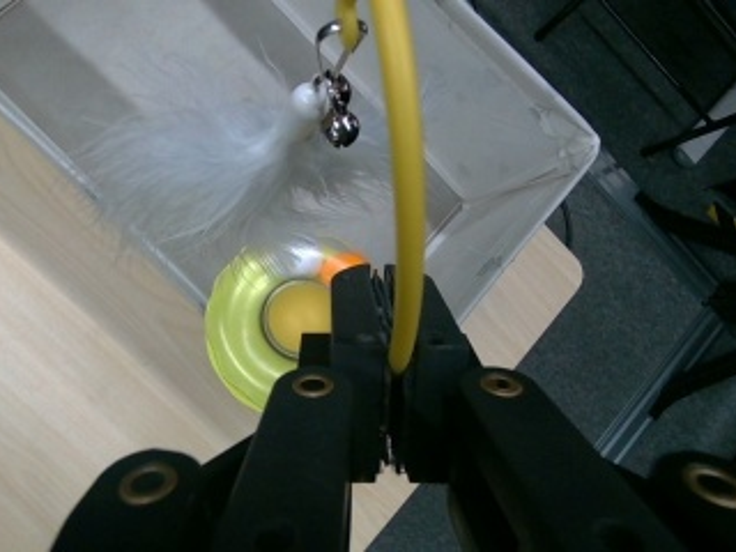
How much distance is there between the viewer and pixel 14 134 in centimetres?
44.0

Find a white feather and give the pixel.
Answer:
(203, 162)

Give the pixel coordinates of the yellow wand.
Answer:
(405, 173)

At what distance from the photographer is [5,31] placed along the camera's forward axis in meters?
0.442

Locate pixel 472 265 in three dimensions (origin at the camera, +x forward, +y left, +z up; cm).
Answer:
(38.5, -7.8, 0.8)

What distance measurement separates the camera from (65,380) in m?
0.435

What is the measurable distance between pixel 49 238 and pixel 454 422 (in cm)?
47.7

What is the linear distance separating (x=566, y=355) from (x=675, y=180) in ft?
1.872

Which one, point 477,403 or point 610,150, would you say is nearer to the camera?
point 477,403

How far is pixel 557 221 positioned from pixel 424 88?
36.64 inches

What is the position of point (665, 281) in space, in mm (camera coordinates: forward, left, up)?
(1358, -776, -15)

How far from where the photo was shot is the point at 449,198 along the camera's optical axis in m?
0.537

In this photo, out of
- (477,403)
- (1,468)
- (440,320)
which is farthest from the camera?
(1,468)

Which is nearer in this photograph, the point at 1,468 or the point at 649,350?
the point at 1,468

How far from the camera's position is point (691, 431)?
1348mm

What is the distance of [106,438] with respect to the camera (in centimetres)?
44.0

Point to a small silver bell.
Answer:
[341,125]

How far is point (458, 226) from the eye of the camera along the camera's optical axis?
520mm

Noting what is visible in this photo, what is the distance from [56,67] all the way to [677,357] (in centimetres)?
147.6

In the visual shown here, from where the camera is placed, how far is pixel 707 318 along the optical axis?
1381 mm
